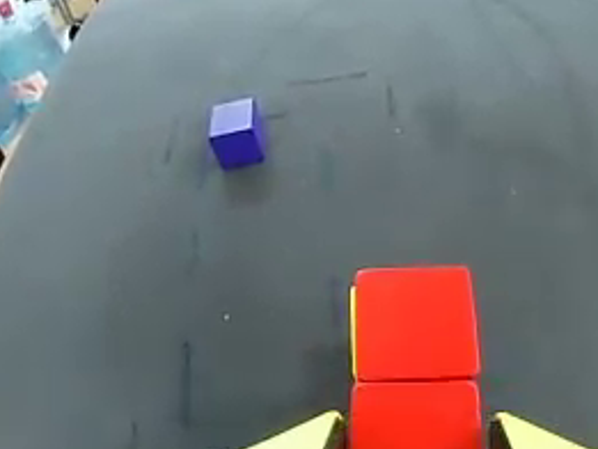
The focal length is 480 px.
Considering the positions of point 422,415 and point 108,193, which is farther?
point 108,193

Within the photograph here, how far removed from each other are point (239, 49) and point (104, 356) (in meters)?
0.27

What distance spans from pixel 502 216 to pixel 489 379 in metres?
0.10

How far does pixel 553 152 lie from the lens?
0.917 feet

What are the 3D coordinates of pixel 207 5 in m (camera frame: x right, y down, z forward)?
(-0.106, -0.225, 0.465)

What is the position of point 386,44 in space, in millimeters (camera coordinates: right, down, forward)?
(66, -147, 370)

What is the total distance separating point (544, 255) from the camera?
9.55 inches

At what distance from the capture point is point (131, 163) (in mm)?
351

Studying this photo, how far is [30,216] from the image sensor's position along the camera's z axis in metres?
0.35

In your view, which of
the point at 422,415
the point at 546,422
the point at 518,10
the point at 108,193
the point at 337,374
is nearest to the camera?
the point at 422,415

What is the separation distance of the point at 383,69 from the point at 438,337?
285 mm

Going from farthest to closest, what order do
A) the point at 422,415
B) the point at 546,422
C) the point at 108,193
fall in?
1. the point at 108,193
2. the point at 546,422
3. the point at 422,415

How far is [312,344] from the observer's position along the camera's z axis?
0.24 metres

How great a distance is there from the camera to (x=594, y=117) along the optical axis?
0.29 metres

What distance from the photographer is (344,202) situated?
0.29 m

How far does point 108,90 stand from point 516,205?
14.25 inches

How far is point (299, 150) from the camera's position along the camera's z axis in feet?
1.05

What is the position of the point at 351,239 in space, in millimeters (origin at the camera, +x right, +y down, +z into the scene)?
(30, 8, 275)

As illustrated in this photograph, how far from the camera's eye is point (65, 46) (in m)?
1.90

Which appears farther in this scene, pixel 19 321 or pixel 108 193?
pixel 108 193

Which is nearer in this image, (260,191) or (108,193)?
(260,191)

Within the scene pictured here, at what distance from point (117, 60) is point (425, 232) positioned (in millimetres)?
353

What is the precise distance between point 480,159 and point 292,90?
0.15 m
